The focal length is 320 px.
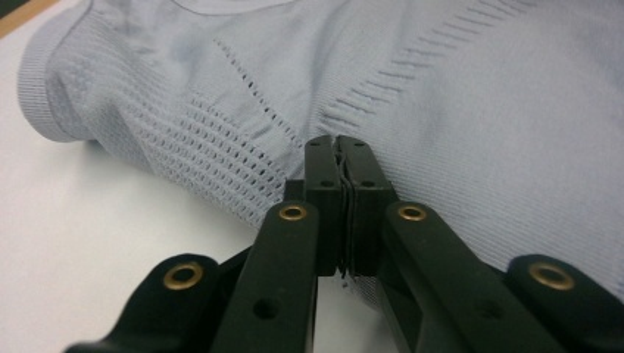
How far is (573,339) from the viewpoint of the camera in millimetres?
49

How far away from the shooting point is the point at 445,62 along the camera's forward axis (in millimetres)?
102

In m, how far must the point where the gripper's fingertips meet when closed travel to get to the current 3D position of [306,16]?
0.076

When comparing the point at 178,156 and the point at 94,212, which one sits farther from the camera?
the point at 94,212

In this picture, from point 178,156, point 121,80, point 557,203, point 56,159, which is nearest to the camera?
point 557,203

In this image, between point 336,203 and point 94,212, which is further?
point 94,212

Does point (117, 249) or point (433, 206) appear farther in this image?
point (117, 249)

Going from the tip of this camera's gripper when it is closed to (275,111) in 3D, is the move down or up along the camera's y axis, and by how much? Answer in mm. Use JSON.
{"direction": "up", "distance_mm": 23}

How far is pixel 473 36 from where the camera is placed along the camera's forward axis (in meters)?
0.106

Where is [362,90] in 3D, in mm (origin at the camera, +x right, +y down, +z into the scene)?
(16, -28, 102)

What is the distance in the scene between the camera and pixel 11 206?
0.150m

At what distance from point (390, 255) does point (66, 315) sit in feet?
0.399

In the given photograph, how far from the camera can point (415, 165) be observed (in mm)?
89

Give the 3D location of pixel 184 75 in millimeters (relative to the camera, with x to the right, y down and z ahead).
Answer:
(-48, -38, 121)

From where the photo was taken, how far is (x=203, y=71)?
4.57 inches

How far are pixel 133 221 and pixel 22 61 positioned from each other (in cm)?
7.8

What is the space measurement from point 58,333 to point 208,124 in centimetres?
9.4

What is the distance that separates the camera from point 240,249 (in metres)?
0.116

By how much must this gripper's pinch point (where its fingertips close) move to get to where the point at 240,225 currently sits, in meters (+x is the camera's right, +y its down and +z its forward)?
(-0.038, 0.017, 0.014)

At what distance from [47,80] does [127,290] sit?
0.088 m

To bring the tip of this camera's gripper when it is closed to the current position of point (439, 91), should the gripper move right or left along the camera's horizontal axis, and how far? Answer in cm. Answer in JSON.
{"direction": "right", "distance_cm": 2.9}

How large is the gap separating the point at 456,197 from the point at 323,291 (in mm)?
50

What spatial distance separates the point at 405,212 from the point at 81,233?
0.136m

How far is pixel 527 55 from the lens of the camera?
112 millimetres

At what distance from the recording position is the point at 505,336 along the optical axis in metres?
0.045

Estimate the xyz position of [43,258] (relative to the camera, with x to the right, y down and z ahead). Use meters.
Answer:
(-0.112, 0.034, 0.132)

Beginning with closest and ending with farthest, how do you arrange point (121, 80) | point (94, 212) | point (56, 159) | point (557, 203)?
1. point (557, 203)
2. point (121, 80)
3. point (94, 212)
4. point (56, 159)
